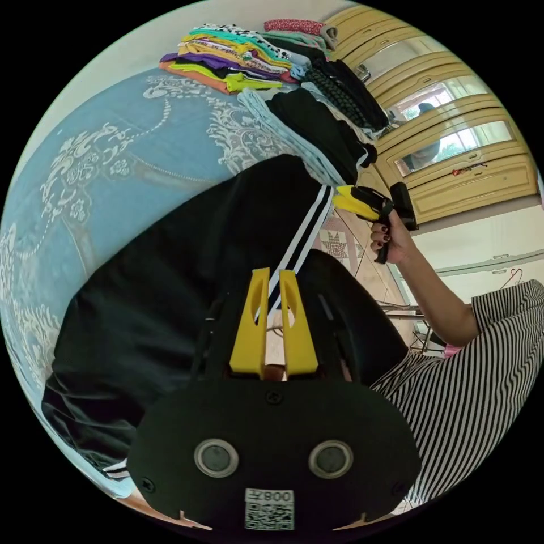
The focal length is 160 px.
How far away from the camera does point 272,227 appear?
0.344 m

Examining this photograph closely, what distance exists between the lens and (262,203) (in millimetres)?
339

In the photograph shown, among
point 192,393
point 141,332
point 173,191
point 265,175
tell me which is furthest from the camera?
point 265,175

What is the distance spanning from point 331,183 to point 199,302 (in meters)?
0.548

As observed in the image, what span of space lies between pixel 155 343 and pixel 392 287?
2.711 meters

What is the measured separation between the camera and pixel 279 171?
37.1cm

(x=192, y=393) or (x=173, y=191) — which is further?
(x=173, y=191)

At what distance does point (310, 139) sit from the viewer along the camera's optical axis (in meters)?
0.397

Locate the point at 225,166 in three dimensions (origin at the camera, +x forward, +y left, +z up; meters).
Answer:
(0.336, 0.121, 0.278)

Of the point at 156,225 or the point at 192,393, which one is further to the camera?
the point at 156,225

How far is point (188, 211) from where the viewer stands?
270mm

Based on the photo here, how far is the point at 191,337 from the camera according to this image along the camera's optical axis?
0.241 m

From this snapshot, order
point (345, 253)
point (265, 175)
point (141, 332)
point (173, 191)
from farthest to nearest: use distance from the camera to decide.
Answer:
point (345, 253)
point (265, 175)
point (173, 191)
point (141, 332)

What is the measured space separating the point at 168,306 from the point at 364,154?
3.140 feet

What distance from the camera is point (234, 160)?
0.348 meters

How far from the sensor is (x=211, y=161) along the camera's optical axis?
12.55 inches

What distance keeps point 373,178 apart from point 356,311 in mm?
1692

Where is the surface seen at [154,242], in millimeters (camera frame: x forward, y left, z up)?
(232, 211, 62)

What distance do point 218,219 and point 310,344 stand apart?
0.966 ft

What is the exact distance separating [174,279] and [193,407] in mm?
251

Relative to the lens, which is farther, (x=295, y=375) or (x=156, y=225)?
(x=156, y=225)

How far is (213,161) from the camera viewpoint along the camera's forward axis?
322 millimetres

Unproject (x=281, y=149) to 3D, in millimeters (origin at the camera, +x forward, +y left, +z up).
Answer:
(422, -27, 413)
